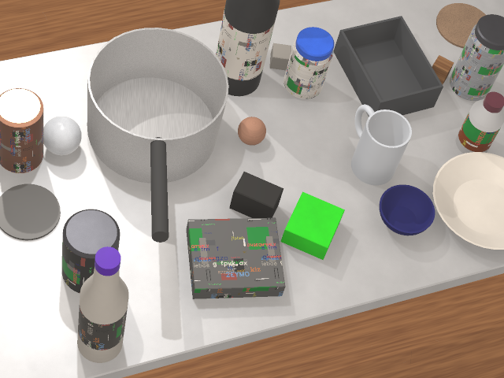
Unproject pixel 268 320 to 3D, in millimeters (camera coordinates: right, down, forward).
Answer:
(22, 182, 1628)

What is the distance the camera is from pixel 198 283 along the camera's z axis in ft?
5.280

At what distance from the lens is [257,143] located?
1766 millimetres

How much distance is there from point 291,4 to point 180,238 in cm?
139.5

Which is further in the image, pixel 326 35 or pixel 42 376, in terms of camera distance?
pixel 326 35

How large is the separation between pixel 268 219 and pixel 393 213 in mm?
198

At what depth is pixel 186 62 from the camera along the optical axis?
5.824 ft

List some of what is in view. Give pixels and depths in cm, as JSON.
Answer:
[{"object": "bottle", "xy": [102, 309], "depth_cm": 143.6}]

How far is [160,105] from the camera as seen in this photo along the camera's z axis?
1.792 metres

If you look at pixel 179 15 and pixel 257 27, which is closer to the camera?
pixel 257 27

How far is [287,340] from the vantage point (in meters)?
2.450

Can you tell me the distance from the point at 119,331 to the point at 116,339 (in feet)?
0.060

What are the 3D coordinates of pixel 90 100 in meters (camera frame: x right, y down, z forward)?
(-0.227, -0.124, 1.659)

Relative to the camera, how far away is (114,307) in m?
1.440

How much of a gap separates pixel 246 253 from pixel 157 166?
0.586 ft

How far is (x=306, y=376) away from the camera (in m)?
2.414

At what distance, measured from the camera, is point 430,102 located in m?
1.858

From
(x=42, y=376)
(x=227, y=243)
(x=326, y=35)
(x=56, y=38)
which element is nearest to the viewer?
(x=42, y=376)
